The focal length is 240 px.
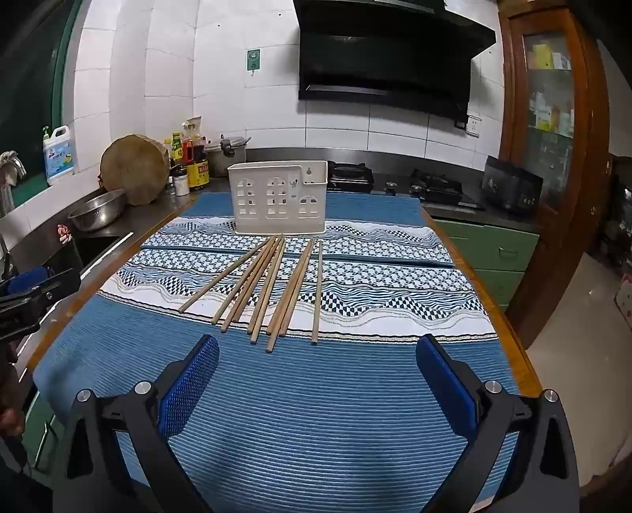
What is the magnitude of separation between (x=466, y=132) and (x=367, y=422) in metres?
1.485

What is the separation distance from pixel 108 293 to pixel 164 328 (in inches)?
7.10

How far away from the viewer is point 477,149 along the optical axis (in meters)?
1.068

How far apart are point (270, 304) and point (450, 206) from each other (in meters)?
0.833

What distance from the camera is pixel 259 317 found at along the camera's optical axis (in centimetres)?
29.9

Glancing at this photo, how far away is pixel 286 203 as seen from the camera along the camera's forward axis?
0.458 meters

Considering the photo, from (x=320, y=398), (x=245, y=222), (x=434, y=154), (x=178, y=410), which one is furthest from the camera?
(x=434, y=154)

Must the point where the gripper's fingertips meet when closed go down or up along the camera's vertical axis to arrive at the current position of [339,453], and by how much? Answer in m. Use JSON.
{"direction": "down", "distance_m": 0.124}

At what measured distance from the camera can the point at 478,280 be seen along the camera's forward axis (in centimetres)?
37.6

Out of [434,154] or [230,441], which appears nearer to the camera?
[230,441]

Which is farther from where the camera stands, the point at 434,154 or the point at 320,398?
the point at 434,154

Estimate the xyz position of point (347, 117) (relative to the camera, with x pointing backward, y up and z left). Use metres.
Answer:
(-1.077, 0.778, -0.168)

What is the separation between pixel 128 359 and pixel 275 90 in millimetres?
1299

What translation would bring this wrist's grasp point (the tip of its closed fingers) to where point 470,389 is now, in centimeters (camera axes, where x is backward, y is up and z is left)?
(6.7, -0.4, -5.1)

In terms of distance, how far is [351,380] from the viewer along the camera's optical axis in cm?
23.3

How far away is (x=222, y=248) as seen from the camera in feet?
1.457

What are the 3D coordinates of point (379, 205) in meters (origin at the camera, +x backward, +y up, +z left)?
(-0.626, 0.169, -0.175)

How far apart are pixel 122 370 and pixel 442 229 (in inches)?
38.43

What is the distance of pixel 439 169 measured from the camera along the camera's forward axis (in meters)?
1.149

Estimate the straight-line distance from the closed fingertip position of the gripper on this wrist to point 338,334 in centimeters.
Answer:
16.4

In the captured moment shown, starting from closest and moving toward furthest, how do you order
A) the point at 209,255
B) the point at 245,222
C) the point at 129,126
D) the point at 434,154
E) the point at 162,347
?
the point at 162,347 → the point at 209,255 → the point at 245,222 → the point at 129,126 → the point at 434,154

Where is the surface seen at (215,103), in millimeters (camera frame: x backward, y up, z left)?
(-1039, 910, 547)

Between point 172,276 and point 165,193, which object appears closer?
point 172,276

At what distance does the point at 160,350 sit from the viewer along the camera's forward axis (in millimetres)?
247

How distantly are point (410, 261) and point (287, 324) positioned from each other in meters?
0.249

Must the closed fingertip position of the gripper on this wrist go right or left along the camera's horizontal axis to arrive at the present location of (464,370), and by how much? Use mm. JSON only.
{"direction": "right", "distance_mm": 54}

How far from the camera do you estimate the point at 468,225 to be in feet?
2.614
